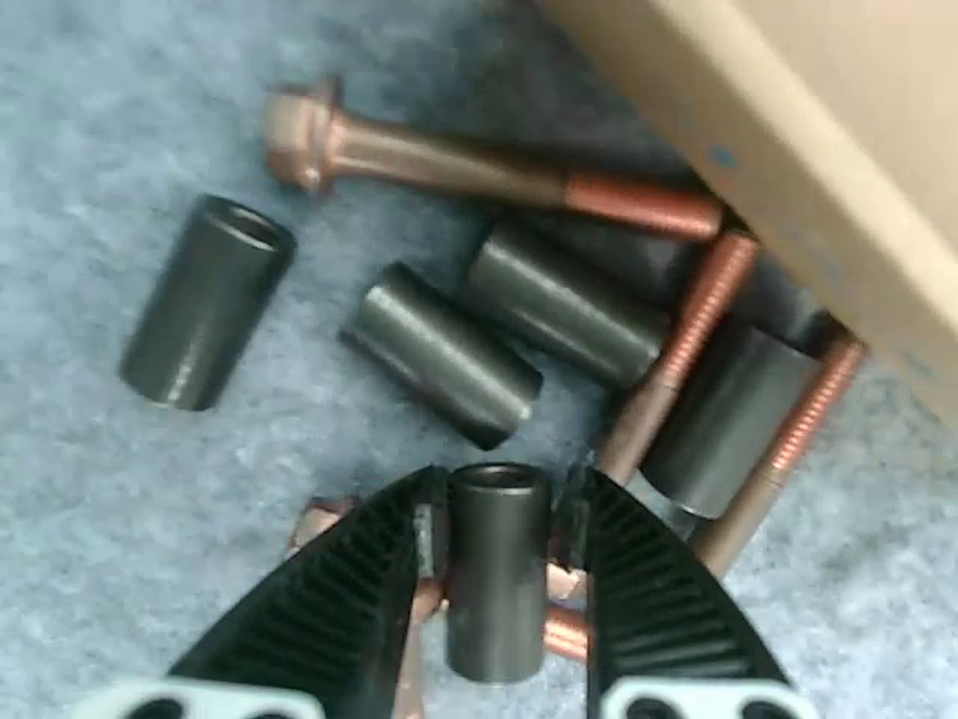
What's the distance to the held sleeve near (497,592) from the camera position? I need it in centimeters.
11

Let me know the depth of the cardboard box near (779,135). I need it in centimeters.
7

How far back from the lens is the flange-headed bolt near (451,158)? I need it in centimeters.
11

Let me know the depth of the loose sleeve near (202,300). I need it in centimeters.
11

